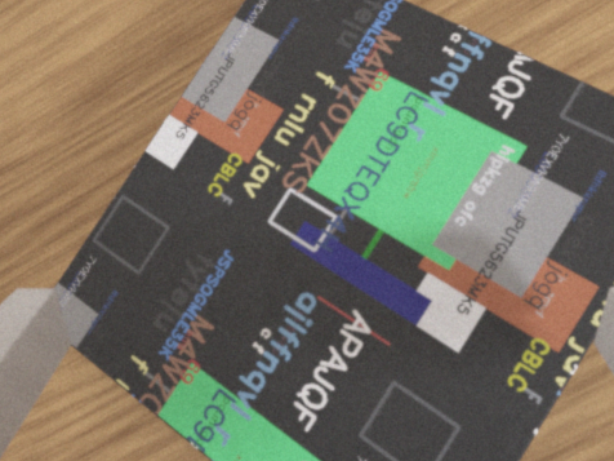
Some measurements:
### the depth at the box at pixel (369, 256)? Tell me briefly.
Looks like 5.4in.

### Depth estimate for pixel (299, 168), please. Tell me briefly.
Close to 5.8in.

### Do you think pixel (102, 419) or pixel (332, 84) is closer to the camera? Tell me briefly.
Pixel (332, 84), by the look of it.

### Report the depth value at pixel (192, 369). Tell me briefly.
About 5.6in from the camera.

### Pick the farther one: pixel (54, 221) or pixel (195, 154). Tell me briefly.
The farther one is pixel (54, 221).

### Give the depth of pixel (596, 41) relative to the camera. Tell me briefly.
The depth is 6.4in.

